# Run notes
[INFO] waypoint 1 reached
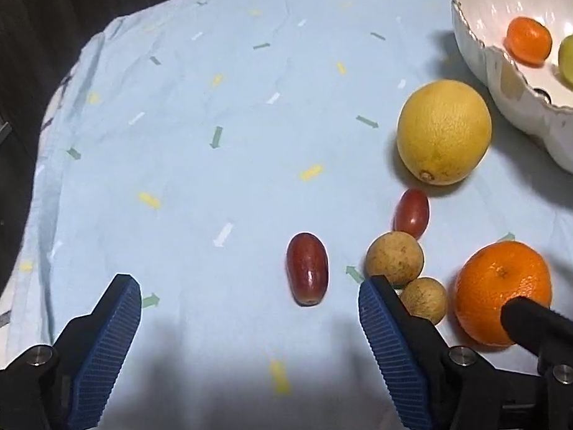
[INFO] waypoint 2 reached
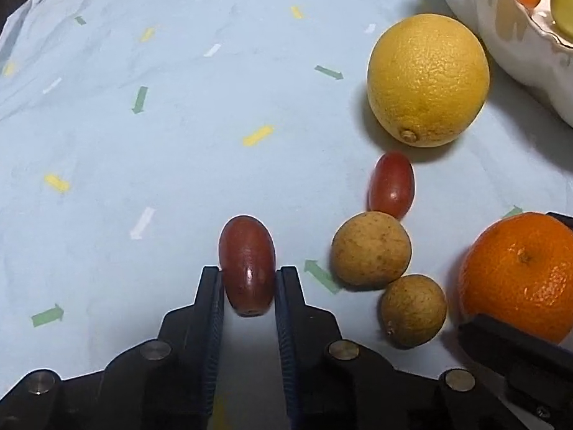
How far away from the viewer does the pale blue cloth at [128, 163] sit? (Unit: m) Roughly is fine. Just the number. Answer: 0.16
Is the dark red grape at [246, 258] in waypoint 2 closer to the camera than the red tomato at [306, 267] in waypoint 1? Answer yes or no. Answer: yes
